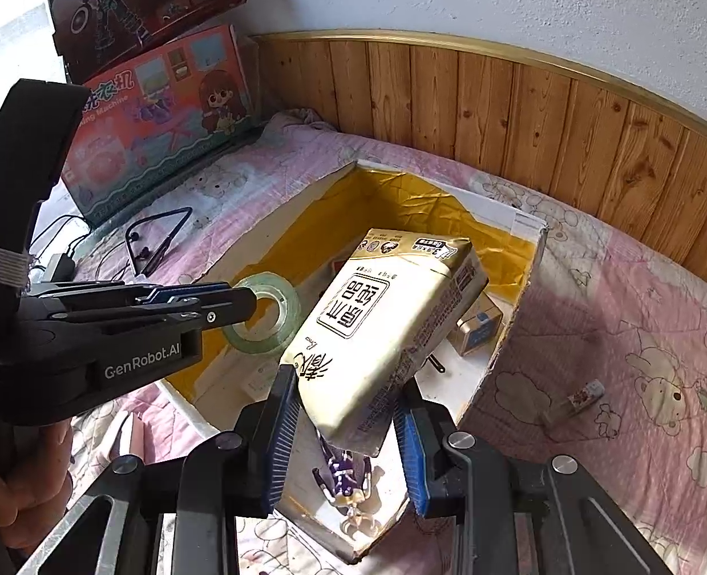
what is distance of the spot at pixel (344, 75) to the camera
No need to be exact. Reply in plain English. The camera is 21 in from the spot at pixel (344, 75).
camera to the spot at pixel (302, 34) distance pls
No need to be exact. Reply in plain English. Maybe 20 in.
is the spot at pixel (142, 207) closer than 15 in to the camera no
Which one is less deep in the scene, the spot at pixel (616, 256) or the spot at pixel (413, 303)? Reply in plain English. The spot at pixel (413, 303) is nearer the lens.
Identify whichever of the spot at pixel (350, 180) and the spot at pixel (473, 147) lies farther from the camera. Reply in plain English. The spot at pixel (473, 147) is further.
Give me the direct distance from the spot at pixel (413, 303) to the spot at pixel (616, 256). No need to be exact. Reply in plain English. About 18 in, straight-line.
